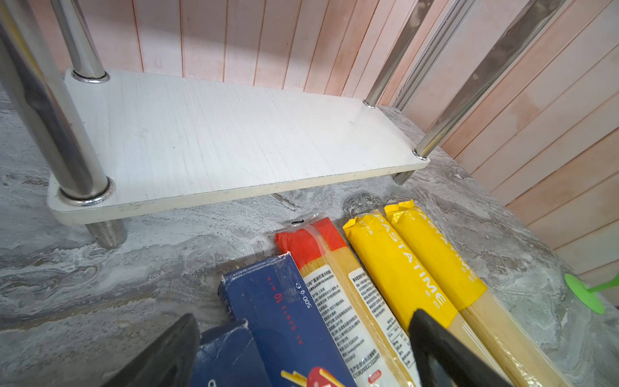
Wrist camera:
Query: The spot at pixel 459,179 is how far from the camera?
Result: 56.8 centimetres
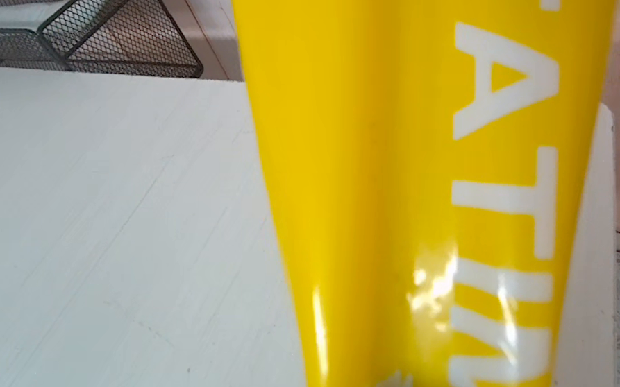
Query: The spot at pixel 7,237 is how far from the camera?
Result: 30.7 centimetres
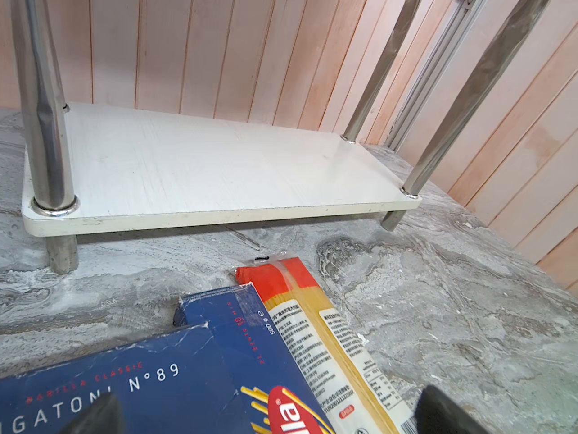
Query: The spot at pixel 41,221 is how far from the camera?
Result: 20.7 centimetres
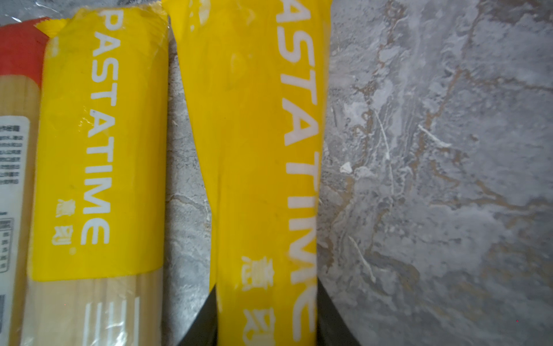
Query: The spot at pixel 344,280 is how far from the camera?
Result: 9.9 centimetres
